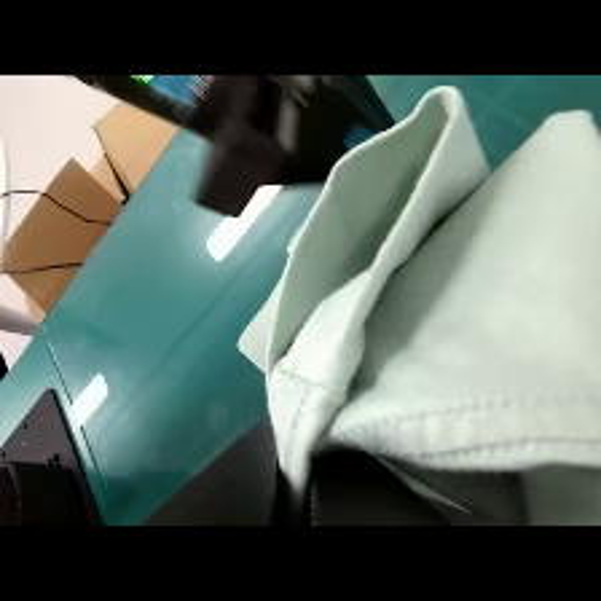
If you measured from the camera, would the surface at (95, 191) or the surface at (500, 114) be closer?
the surface at (500, 114)
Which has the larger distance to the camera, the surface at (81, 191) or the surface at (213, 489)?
the surface at (81, 191)
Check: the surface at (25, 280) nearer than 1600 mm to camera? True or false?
true
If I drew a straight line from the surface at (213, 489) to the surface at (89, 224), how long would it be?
~1143 mm
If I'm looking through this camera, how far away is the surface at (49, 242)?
~1185 mm
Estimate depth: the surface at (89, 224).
~1186 mm
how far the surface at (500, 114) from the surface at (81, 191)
~945 mm
